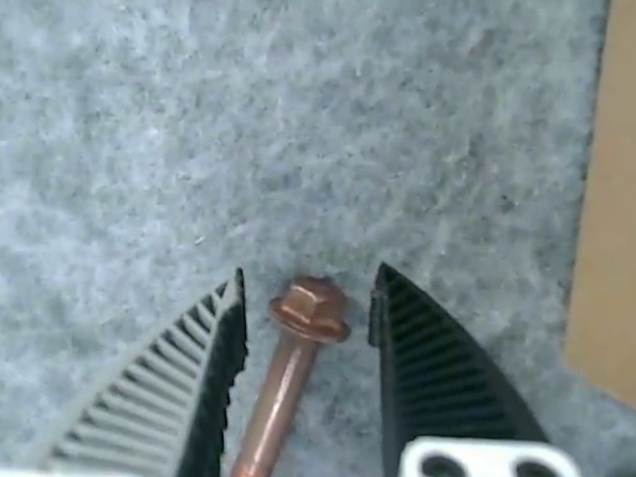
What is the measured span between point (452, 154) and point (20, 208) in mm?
98

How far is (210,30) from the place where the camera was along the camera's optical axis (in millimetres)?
118

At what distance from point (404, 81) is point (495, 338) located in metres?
0.07

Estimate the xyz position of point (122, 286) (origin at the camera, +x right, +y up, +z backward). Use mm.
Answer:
(-45, -11, -127)

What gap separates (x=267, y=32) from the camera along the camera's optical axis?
119 mm

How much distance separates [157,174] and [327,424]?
7.1 cm

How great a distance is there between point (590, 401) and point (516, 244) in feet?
0.15

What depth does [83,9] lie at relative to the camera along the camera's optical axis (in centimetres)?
11.6

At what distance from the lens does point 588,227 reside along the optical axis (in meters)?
0.13

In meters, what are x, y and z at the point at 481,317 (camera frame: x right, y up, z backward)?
(0.039, -0.019, -0.136)

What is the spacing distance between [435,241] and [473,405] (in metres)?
0.05

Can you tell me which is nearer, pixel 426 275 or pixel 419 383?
pixel 419 383

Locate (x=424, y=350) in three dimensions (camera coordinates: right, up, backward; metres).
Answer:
(0.019, -0.020, -0.099)

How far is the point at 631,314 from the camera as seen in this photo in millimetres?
117

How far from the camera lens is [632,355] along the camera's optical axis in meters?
0.12

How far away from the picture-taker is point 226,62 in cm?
12.0

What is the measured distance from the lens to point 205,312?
0.11 metres

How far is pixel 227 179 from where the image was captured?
125 millimetres

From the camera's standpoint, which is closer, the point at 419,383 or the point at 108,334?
the point at 419,383

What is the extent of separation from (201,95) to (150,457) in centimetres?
7.4

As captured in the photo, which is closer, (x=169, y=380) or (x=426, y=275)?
(x=169, y=380)
